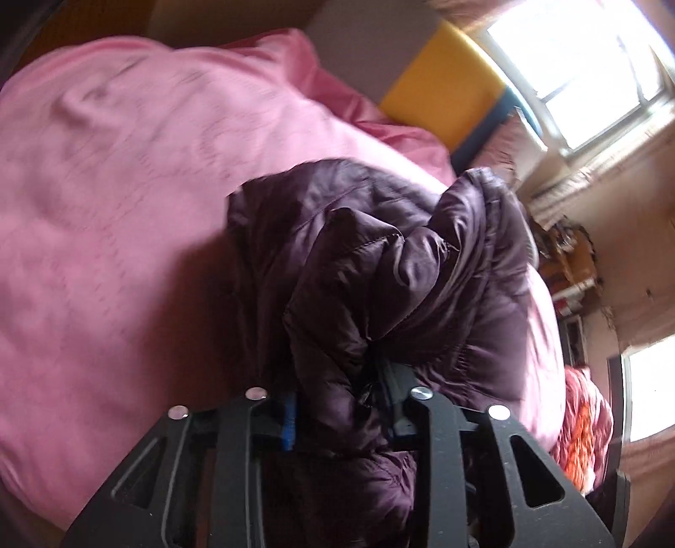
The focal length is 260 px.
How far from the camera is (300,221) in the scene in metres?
0.12

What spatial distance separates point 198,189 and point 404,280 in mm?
191

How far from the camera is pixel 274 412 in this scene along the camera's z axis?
0.07 m

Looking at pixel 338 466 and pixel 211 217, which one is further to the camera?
pixel 211 217

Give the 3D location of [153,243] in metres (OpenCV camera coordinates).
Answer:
(-0.139, -0.028, 0.157)

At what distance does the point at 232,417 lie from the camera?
0.07 metres

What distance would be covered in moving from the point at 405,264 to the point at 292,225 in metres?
0.06

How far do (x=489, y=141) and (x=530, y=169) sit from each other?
0.27 m

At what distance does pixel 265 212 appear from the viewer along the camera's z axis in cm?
13.5

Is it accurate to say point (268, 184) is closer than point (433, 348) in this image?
No

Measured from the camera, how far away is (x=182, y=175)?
18.6 cm

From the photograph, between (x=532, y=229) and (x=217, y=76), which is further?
(x=532, y=229)

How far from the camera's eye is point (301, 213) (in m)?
0.12

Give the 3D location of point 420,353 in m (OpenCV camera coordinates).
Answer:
(0.039, 0.036, 0.118)

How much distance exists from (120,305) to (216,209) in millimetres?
110

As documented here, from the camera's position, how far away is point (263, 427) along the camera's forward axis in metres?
0.07

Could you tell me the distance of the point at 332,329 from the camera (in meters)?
0.09
